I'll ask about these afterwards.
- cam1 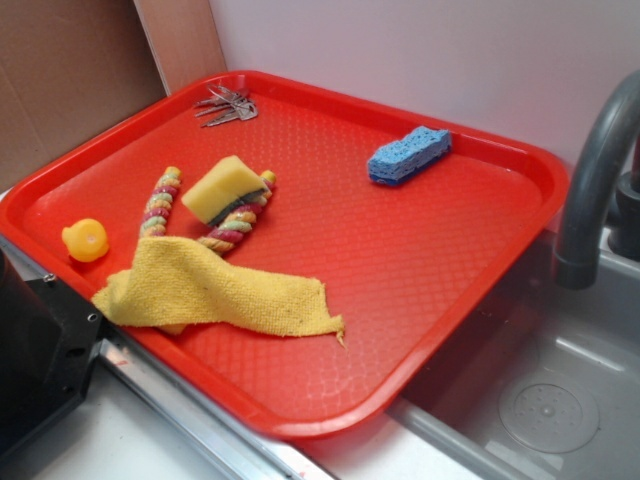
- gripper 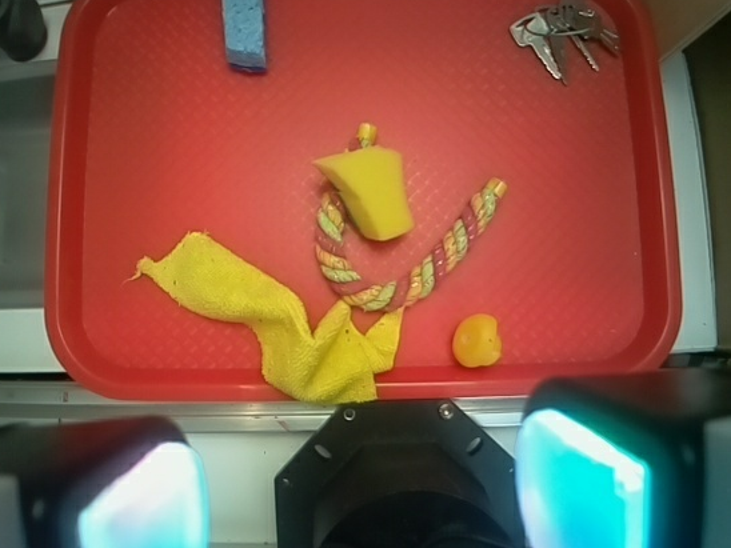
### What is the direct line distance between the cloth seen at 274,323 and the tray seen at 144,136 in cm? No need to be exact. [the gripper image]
16

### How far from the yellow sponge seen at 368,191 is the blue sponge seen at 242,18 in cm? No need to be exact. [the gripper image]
15

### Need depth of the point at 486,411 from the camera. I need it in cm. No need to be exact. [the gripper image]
28

